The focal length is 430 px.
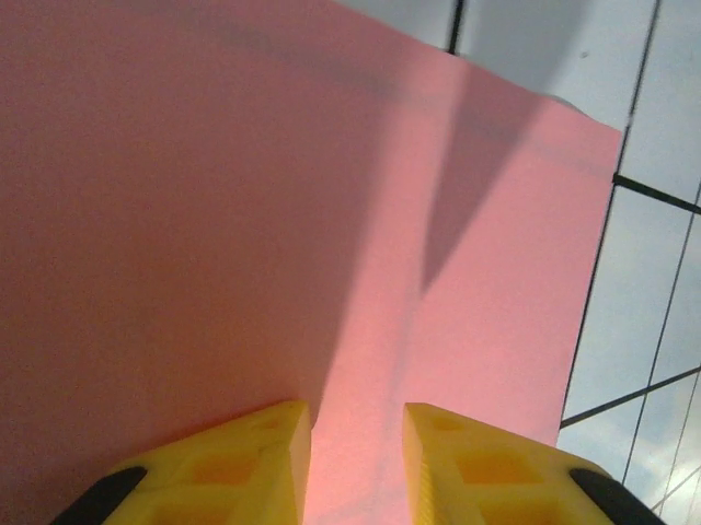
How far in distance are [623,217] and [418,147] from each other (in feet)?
0.39

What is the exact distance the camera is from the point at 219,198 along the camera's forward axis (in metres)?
0.07

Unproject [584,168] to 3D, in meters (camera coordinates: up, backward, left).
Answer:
(0.032, -0.144, -0.079)

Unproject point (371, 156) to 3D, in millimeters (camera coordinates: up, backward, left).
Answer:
(23, -90, -5)

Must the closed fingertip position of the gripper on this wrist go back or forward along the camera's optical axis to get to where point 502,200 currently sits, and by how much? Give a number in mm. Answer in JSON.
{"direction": "forward", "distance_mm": 27}

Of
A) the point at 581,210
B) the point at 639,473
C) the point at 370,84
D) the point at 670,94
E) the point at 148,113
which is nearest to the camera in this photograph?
the point at 148,113

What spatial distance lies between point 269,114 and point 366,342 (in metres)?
0.05

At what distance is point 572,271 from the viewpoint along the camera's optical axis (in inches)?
6.08

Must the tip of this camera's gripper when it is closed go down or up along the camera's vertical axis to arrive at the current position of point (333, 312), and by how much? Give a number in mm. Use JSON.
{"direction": "up", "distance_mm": 24}

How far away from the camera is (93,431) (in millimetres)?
68

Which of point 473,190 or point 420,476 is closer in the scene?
point 420,476

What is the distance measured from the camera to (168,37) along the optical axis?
0.208ft

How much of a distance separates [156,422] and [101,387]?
0.039 feet

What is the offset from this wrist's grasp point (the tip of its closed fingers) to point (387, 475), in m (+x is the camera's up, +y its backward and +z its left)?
(-0.022, -0.021, -0.009)

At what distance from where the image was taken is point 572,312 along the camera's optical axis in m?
0.16

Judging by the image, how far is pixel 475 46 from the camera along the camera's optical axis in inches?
4.01

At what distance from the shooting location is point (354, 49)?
82mm

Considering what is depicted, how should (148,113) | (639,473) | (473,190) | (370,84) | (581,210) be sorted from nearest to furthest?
(148,113) < (370,84) < (473,190) < (581,210) < (639,473)

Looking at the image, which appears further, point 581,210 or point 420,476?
point 581,210

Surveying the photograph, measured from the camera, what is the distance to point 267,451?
0.07 m

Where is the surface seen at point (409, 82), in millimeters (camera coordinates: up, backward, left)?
(39, -92, -13)

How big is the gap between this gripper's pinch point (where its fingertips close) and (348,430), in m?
0.01

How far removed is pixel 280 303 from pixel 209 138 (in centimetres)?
3.3

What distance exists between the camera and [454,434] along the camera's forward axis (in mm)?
75

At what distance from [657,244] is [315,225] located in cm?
18.9
